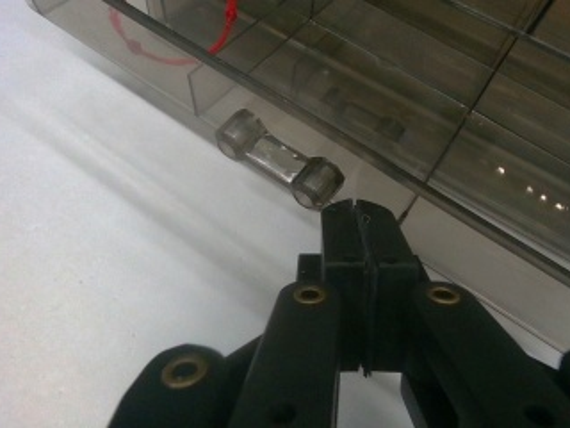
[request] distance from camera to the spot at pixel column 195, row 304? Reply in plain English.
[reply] Close to 13.5 cm.
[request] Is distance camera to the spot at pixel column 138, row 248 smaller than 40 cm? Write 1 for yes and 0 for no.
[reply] 1
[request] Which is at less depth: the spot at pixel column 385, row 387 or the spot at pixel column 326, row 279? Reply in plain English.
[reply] Pretty sure it's the spot at pixel column 326, row 279.
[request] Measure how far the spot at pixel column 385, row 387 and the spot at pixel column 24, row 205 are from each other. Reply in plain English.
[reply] It's about 14.2 cm.
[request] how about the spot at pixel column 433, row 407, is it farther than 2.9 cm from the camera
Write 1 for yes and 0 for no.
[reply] 1
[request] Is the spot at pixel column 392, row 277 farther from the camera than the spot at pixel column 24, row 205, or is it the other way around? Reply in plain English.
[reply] Probably the spot at pixel column 24, row 205.
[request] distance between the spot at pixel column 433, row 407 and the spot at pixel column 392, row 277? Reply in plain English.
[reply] approx 2.3 cm
